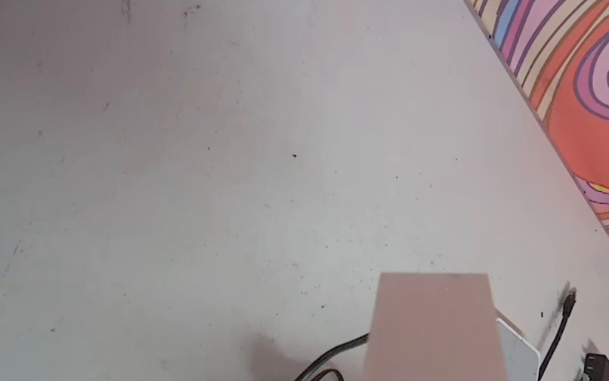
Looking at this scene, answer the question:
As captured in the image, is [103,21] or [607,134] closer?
[103,21]

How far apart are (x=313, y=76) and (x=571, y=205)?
432 mm

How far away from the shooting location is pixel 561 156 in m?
0.628

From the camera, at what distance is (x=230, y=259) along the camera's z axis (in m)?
0.267

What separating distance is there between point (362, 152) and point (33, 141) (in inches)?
7.10

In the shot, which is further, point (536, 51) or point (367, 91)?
point (536, 51)

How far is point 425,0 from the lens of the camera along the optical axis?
0.408 meters

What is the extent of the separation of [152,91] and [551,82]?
448 millimetres

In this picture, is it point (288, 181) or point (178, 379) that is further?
point (288, 181)

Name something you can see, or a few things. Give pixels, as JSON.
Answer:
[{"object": "switch", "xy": [520, 376]}]

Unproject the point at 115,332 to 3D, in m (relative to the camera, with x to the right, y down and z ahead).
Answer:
(-0.074, 0.056, 0.228)

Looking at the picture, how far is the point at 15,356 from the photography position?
0.678 ft

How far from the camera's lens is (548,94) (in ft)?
1.813

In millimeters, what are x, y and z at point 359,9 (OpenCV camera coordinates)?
(40, -110, 354)

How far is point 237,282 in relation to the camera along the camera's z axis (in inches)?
10.52

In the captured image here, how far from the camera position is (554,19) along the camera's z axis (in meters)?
0.477

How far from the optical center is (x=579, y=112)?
559 millimetres

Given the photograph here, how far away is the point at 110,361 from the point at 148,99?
106mm
